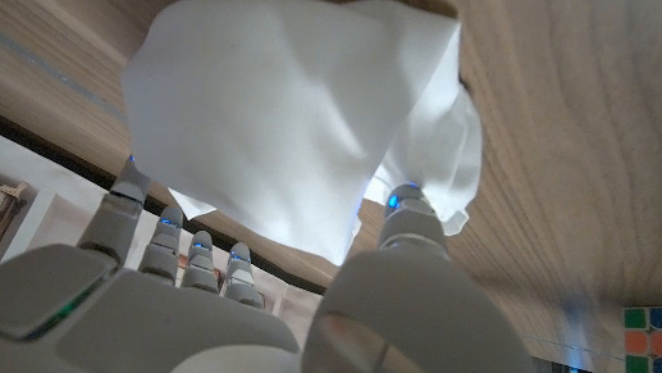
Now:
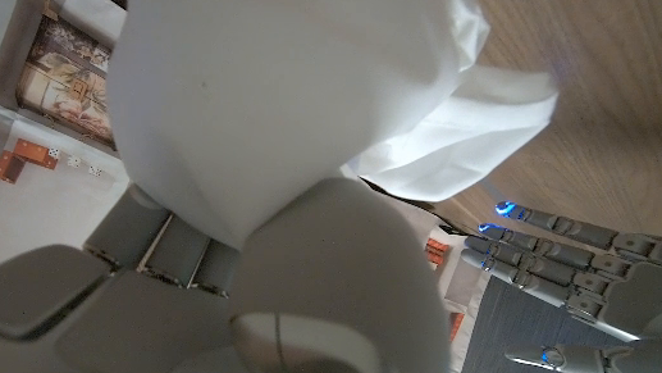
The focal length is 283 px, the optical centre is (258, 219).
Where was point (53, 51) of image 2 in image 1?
out of view
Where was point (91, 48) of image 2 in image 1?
out of view
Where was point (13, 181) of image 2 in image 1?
out of view
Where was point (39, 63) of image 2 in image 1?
out of view
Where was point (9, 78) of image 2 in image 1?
out of view
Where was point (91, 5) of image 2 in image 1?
out of view
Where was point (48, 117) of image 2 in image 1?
out of view
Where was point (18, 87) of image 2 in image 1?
out of view
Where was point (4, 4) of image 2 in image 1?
out of view
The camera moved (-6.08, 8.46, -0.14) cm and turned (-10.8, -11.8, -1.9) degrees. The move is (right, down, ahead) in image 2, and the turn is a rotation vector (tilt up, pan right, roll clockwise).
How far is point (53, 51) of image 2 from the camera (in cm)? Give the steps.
In image 1: out of view, so can't triangulate
Estimated depth: about 36.2 cm
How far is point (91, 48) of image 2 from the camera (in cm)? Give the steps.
In image 1: out of view, so can't triangulate
Estimated depth: about 38.0 cm
